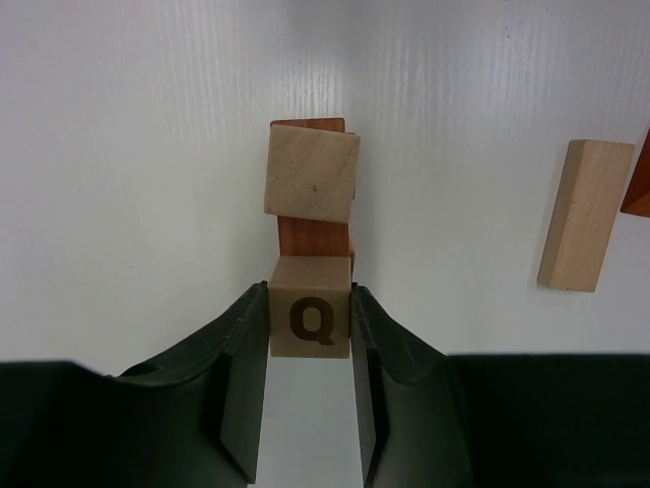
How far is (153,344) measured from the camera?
25.7 cm

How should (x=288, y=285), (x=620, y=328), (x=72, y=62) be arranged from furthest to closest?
(x=620, y=328) > (x=72, y=62) > (x=288, y=285)

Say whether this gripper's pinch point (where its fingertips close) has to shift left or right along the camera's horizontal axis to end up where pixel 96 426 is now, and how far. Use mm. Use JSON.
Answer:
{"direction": "left", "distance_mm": 19}

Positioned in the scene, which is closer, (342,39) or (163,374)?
(163,374)

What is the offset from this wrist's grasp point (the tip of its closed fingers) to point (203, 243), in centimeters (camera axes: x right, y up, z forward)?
(-6.9, 1.9, 9.2)

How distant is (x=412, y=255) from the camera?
247mm

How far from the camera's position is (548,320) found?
26.2 centimetres

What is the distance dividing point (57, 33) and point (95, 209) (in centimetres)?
9.5

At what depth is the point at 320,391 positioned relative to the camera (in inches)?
10.60

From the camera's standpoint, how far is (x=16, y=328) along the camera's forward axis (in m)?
0.251

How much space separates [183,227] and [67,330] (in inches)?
4.12

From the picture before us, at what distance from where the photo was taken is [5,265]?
9.48 inches

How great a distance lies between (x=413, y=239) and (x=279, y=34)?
0.139 meters

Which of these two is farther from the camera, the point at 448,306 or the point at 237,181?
the point at 448,306

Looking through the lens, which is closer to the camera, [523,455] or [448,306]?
[523,455]

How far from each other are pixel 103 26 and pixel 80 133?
5.8cm

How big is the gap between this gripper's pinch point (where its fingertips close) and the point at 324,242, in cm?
2.5

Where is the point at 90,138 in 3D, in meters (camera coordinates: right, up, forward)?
(-0.135, 0.060, 0.224)

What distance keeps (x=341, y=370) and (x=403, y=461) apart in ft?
0.682

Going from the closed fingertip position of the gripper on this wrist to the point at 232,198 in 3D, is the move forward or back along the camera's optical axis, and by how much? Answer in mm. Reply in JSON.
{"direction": "forward", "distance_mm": 86}

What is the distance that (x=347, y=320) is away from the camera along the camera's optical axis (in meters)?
0.141

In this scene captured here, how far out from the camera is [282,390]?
10.56 inches

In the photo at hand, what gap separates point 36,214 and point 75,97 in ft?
0.241

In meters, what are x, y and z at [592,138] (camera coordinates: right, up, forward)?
(0.156, 0.062, 0.233)

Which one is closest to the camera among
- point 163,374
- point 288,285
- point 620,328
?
point 163,374

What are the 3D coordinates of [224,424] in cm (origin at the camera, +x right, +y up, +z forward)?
(-2.2, -3.7, 8.2)

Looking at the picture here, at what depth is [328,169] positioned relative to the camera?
0.131m
